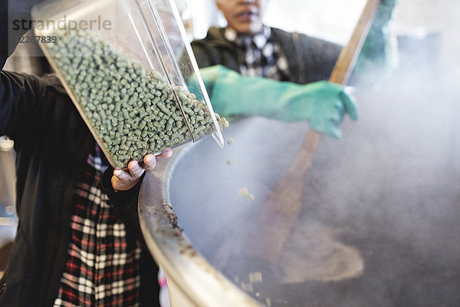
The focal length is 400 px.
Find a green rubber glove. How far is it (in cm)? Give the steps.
Position in the image: (278, 99)
Opposite edges: (205, 85), (356, 113)
Apparent size = √((356 - 205)² + (113 - 85)²) = 154 px
Actual size ≈ 34.0 cm
Depth = focal length · actual size / apparent size = 400 · 34.0 / 154 = 88.3 cm
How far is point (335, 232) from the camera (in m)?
0.954
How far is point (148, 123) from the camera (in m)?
0.498
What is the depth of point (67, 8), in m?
0.433
